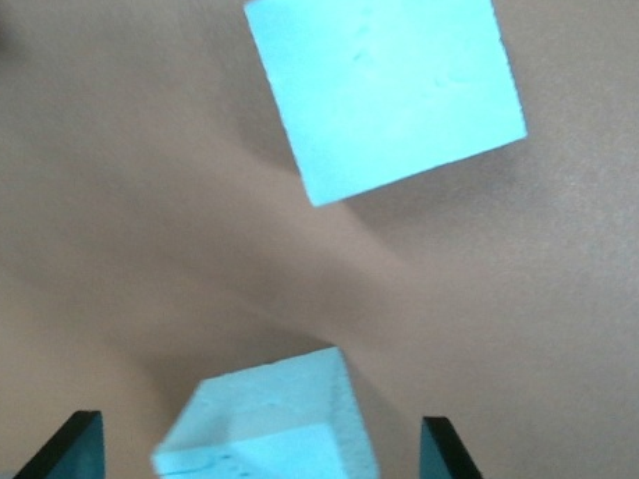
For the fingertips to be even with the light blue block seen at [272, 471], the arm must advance 0.7 centimeters.
